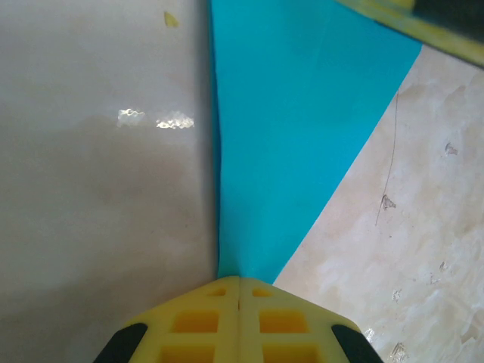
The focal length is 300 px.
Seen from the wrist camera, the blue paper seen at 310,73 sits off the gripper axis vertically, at 0.062 metres up.
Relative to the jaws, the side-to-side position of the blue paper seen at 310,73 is 0.022 metres to the right.
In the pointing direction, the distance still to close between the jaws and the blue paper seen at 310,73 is 0.028 metres.
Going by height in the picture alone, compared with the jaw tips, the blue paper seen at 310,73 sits higher.
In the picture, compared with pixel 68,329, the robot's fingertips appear higher.
